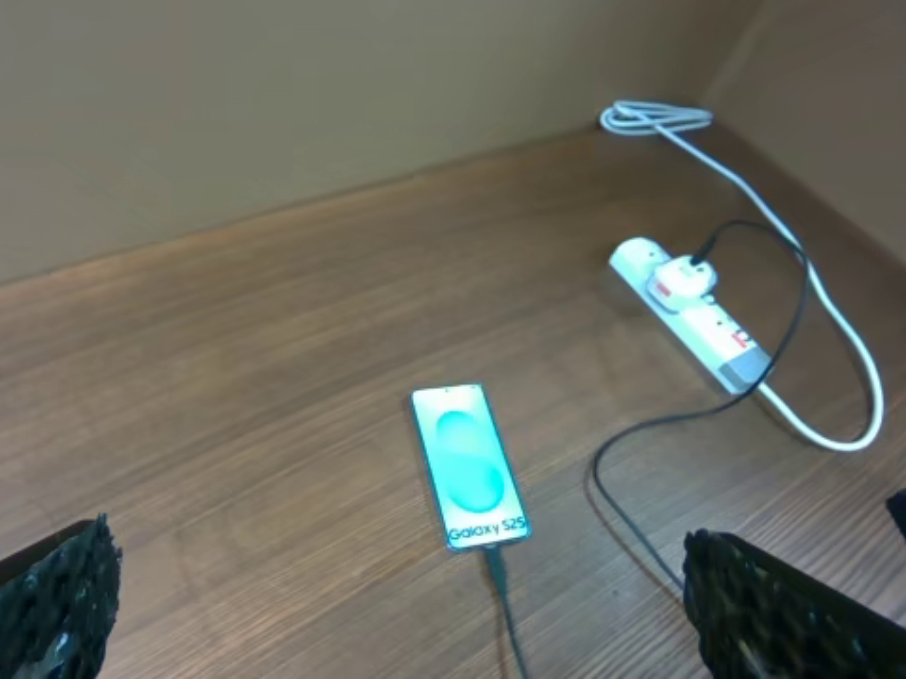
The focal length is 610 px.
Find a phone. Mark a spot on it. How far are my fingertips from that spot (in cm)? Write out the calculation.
Where the fingertips would meet: pixel (408, 558), depth: about 9.5 cm
Phone: pixel (474, 483), depth: about 50.0 cm
Ahead = object depth - fingertip depth = 50.0 - 9.5 = 40.5 cm
Right of the fingertips: about 5.0 cm
Down from the fingertips: about 8.2 cm
Straight-line distance = sqrt(ahead^2 + right^2 + down^2) = sqrt(40.5^2 + 5.0^2 + 8.2^2) = 41.6 cm
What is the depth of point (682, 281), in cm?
62.8
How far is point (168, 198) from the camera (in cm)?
56.8
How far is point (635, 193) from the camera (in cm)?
79.5
